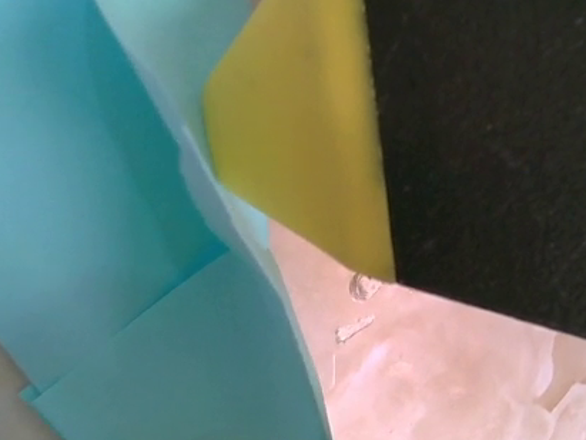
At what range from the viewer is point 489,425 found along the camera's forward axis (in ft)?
0.49

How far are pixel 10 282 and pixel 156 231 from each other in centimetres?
2.3

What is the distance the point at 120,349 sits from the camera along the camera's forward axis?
3.61 inches

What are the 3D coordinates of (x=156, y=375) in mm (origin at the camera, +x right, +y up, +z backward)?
(-23, -26, -95)

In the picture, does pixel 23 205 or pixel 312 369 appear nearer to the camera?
pixel 23 205

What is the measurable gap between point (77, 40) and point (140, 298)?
0.04m

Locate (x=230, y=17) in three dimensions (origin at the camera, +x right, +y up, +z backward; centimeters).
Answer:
(-1.1, 3.6, -10.3)

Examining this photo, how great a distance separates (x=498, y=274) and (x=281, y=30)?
0.112 ft

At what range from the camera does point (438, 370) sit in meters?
0.14

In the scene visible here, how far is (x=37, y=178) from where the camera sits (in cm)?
8.5

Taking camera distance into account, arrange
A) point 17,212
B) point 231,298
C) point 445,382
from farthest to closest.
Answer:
point 445,382 > point 231,298 > point 17,212

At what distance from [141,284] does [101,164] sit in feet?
0.07

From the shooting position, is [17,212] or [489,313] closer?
[17,212]

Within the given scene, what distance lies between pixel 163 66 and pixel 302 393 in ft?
0.22

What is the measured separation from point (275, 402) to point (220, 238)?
0.113 ft

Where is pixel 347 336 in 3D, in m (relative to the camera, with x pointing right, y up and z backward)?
(0.012, -0.025, -0.120)

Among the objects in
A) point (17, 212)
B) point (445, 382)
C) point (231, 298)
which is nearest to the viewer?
point (17, 212)

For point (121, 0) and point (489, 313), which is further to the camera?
point (489, 313)

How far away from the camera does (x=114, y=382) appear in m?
0.09

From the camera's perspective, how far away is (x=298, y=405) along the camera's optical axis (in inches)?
4.39

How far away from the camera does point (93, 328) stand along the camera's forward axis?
0.09 meters

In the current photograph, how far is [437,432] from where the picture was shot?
13.7 centimetres

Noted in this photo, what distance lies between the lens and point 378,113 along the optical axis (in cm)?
5.3
